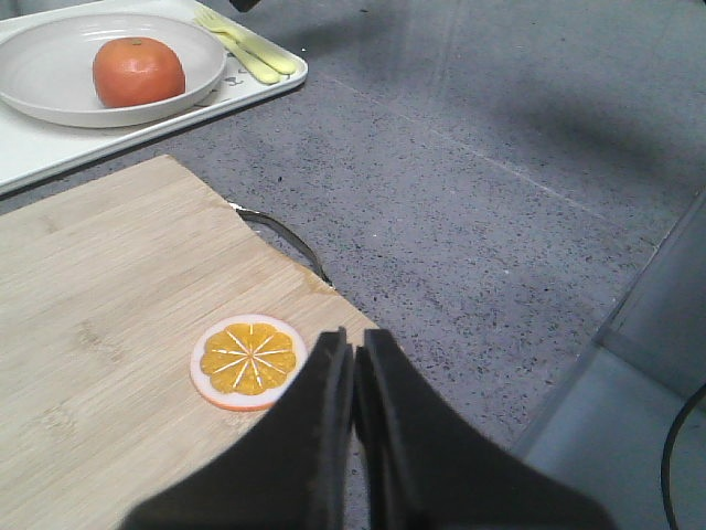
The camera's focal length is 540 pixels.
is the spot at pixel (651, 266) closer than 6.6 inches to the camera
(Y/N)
N

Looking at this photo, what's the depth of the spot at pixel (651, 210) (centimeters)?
The depth is 43.6 centimeters.

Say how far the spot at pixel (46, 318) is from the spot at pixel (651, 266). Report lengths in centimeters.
39.9 centimeters

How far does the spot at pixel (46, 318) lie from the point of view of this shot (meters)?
0.290 meters.

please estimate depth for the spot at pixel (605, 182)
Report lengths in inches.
Depth: 18.1 inches.

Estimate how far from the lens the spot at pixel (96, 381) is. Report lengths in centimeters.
About 26.6 centimeters.

